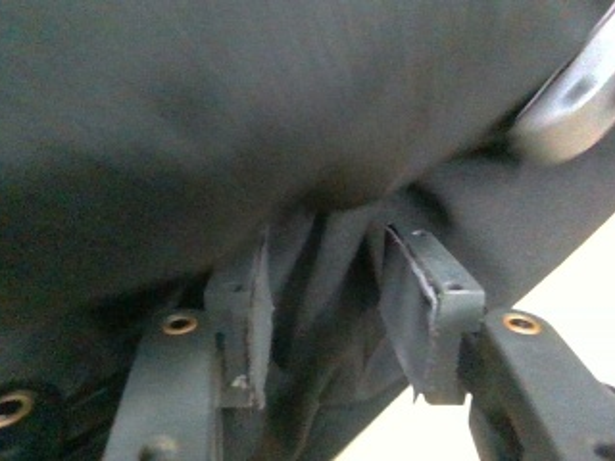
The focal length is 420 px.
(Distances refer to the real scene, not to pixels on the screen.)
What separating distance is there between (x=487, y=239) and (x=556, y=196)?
33mm

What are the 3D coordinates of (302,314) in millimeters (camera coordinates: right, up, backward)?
(-1, -20, -102)

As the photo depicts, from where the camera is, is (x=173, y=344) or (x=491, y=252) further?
(x=491, y=252)

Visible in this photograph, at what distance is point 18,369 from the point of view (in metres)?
0.09

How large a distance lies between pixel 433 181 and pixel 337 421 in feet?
0.24

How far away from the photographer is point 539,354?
0.06m

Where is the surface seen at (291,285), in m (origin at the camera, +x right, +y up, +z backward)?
(-0.004, -0.013, -0.100)

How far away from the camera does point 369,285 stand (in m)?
0.11

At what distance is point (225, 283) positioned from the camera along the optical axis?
75mm

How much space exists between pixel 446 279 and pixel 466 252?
0.06 metres

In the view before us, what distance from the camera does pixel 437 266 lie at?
7.9cm

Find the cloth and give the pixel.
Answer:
[168, 145]

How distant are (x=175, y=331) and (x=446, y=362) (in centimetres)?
4.6

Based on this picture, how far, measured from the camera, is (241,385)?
0.234 feet

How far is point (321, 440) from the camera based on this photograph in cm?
11.6

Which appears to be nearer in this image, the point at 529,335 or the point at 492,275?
the point at 529,335

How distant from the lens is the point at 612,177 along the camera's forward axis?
0.15 meters

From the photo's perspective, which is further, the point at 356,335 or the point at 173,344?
the point at 356,335
